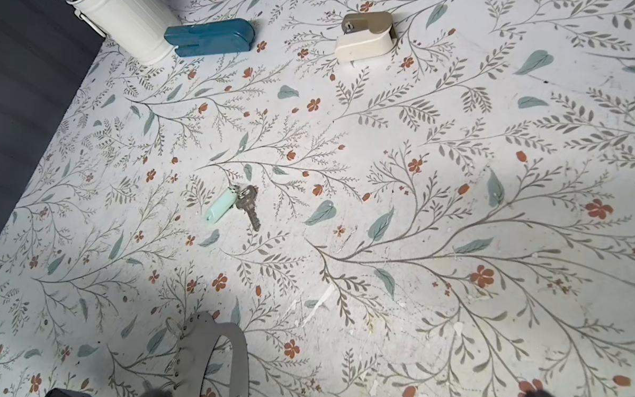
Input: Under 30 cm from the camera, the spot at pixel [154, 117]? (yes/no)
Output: No.
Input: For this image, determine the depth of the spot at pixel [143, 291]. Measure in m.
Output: Looks like 0.406 m.
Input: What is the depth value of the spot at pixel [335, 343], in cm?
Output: It's 28.5 cm away.
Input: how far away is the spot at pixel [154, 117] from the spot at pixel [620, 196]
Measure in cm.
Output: Approximately 54.3 cm.
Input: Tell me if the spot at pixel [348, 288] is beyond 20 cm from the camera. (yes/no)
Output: Yes.
